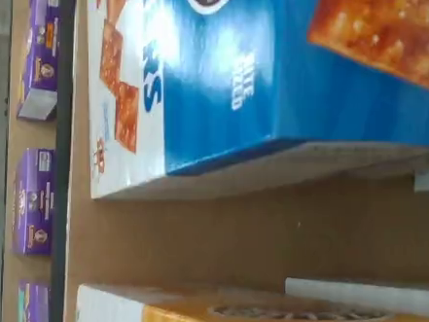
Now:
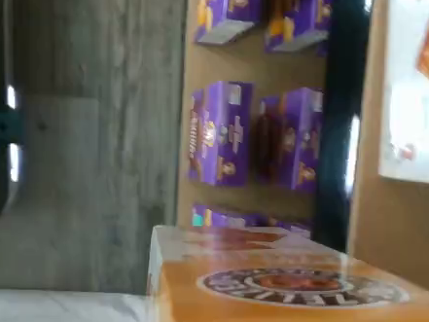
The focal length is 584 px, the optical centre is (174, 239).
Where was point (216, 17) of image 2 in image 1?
[26, 88]
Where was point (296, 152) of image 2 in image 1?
hidden
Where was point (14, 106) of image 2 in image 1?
out of view
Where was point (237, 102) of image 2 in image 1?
[47, 169]
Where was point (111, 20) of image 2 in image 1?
out of view
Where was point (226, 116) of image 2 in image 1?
[35, 182]
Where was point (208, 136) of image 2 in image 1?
[21, 205]
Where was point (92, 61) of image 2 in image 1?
out of view
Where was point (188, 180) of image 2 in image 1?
[14, 256]
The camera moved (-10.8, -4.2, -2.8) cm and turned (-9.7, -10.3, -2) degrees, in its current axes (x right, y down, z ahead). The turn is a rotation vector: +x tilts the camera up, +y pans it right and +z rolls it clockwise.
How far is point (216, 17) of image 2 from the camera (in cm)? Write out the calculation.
Match in image 1: (26, 88)
Lens distortion: small
Without the rotation = (26, 88) rotated by (9.7, 10.3, 2) degrees = (136, -21)
Disparity in x = 136 − 216 = -80 px
Pixels from centre = 136 − 174 = -38 px
Depth = (focal length × move right − pixels from centre × move ahead) / disparity = (584 × (-10.8) − (-38) × (-2.8)) / (-80) = (-6307.2 − 106.4) / (-80) = -6413.6 / (-80) = 80.2 cm
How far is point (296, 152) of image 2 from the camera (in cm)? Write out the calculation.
Match in image 1: hidden, so can't triangulate
Depth ≈ 82.1 cm
